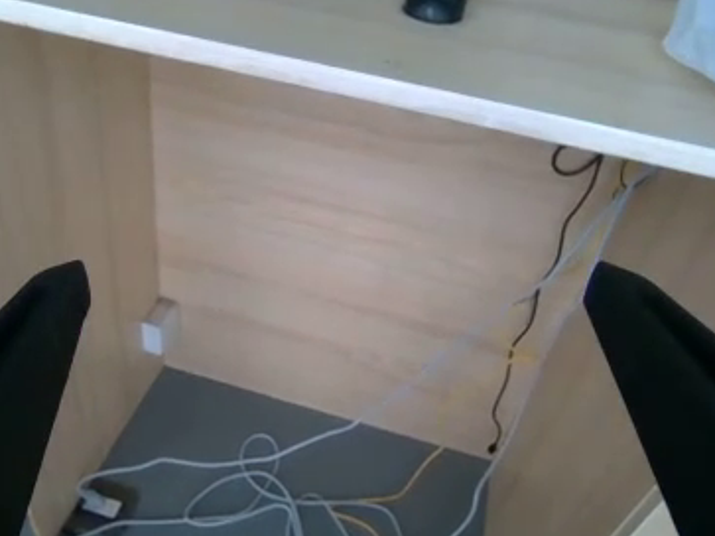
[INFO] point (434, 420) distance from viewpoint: 128 centimeters
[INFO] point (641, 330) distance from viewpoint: 12 centimeters
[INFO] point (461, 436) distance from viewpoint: 128 centimeters
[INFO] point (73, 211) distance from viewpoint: 85 centimeters
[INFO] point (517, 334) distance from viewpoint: 111 centimeters
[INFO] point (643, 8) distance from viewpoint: 64 centimeters
